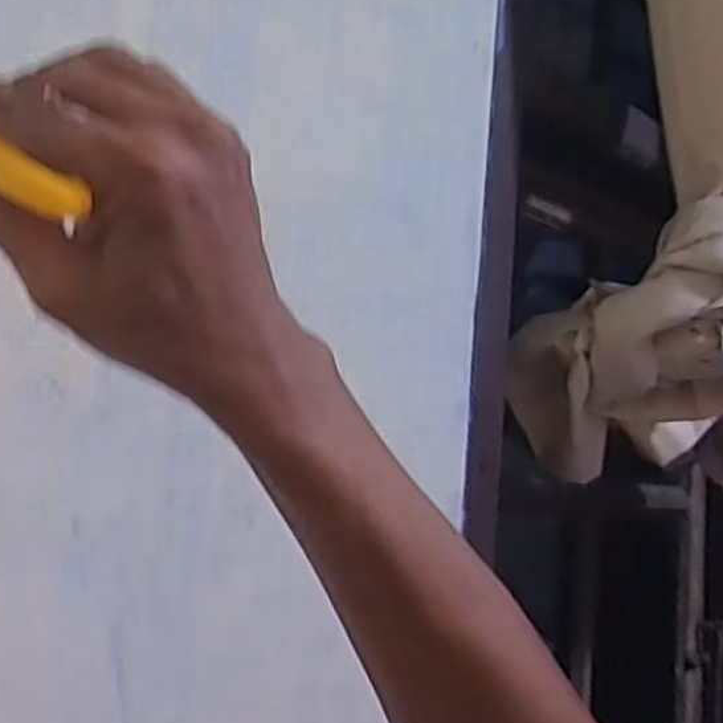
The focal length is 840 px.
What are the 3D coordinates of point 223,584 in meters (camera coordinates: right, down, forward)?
(-0.078, 0.122, 0.471)

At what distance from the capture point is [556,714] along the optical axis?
315 millimetres

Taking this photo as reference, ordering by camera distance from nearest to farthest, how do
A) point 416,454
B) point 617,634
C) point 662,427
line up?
1. point 416,454
2. point 662,427
3. point 617,634

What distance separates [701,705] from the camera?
103.6cm

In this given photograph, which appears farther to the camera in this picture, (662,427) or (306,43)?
(662,427)

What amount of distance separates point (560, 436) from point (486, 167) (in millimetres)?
226

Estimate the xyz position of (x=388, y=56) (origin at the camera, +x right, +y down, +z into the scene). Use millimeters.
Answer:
(17, -208, 558)

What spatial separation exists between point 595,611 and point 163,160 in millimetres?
816

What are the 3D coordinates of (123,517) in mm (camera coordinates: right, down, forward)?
(-123, 79, 429)

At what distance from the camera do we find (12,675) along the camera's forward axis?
0.386 m

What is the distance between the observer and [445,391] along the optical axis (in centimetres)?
61.9

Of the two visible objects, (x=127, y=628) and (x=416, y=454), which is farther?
(x=416, y=454)

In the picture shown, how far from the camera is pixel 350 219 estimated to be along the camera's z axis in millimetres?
547

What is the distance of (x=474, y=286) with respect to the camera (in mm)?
640

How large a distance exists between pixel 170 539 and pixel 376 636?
17.9 centimetres

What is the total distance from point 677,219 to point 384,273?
0.262 metres

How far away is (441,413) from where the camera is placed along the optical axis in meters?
0.613

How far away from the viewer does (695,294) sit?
0.620 m

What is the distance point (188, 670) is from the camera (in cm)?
45.8

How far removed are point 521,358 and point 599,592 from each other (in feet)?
1.137

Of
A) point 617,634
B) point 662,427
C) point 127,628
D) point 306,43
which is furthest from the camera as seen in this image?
point 617,634

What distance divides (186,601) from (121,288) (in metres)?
0.256
